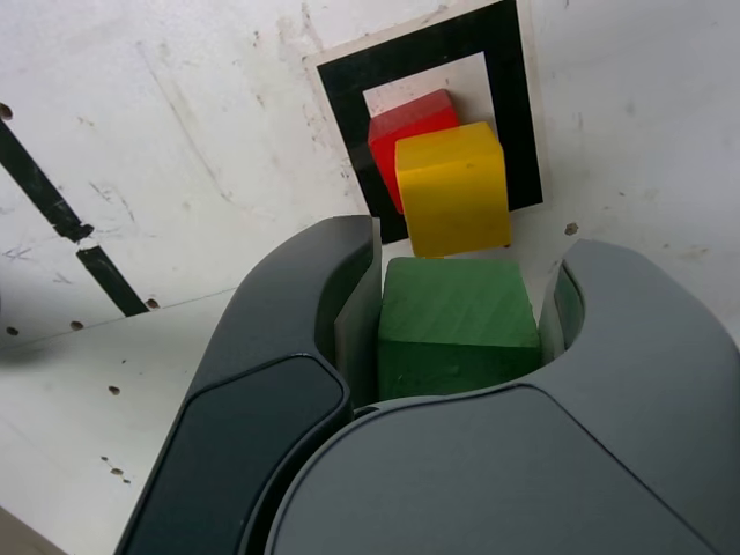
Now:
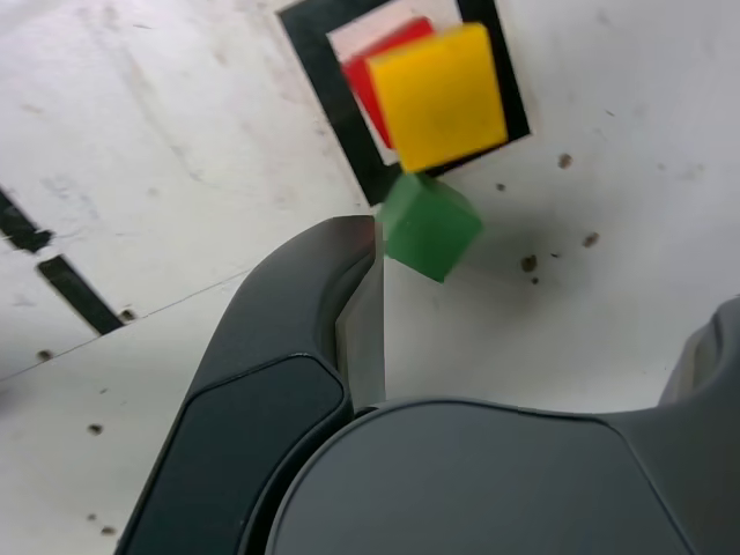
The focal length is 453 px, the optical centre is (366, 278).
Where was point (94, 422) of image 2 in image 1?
[113, 384]
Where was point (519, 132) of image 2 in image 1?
[532, 201]
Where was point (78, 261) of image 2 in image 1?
[112, 254]
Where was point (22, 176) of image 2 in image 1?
[71, 177]
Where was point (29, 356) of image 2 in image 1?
[63, 324]
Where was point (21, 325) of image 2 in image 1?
[59, 298]
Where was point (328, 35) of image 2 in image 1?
[364, 93]
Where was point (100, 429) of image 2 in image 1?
[118, 391]
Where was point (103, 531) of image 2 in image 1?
[113, 470]
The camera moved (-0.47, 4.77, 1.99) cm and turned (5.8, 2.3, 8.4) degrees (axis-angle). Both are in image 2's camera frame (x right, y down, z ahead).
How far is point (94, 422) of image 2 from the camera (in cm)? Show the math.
In image 1: (113, 384)
Lens distortion: small
With the camera's turn undone = (113, 384) rotated by (-5.8, -2.3, -8.4) degrees = (102, 477)
Shift in y = 477 - 422 = 55 px
Pixels from centre = 477 - 278 = 199 px
Depth = (focal length × move down - pixels from centre × move ahead) / shift = (453 × 4.77 - 199 × 1.99) / 55 = (2160.81 - 396.01) / 55 = 1764.8 / 55 = 32.1 cm
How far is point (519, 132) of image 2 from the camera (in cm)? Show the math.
In image 1: (532, 201)
Lens distortion: small
With the camera's turn undone = (532, 201) rotated by (-5.8, -2.3, -8.4) degrees = (500, 227)
Shift in y = 227 - 132 = 95 px
Pixels from centre = 227 - 278 = -51 px
Depth = (focal length × move down - pixels from centre × move ahead) / shift = (453 × 4.77 - (-51) × 1.99) / 95 = (2160.81 - (-101.49)) / 95 = 2262.3 / 95 = 23.8 cm
